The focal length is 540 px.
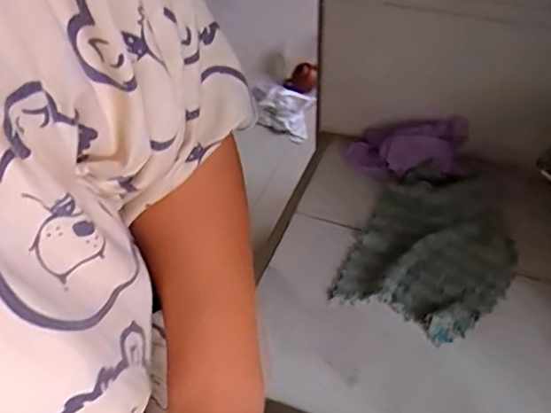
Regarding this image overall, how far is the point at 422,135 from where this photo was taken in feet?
1.998

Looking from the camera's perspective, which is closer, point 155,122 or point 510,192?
point 155,122

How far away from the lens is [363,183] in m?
0.620

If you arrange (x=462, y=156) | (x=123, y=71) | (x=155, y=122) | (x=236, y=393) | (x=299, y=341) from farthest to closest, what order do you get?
1. (x=462, y=156)
2. (x=299, y=341)
3. (x=236, y=393)
4. (x=155, y=122)
5. (x=123, y=71)

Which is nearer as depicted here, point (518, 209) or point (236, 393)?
point (236, 393)

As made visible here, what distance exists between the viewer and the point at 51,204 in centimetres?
22.3

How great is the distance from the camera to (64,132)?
0.222 meters

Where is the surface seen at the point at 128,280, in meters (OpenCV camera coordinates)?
(-0.078, 0.039, 0.287)

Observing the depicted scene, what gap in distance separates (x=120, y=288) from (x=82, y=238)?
0.047 m

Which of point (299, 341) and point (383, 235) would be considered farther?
point (383, 235)

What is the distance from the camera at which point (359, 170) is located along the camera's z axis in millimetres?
636

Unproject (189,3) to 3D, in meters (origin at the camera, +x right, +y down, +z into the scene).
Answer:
(-0.047, -0.109, 0.292)

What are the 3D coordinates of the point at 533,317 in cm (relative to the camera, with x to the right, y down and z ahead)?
(24.4, 10.5, 51.1)

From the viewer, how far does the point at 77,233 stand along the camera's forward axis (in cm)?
24.2

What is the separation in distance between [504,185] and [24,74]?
1.710 feet

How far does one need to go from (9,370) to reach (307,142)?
5.232 feet

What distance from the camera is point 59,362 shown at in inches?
8.77

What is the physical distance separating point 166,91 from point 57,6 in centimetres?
7.0

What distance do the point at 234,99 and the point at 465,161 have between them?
371 millimetres

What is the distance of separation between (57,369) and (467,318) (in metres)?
0.395

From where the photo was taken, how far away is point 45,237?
23.4 centimetres

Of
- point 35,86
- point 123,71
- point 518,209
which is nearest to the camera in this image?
point 35,86

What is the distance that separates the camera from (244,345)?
31.3 centimetres
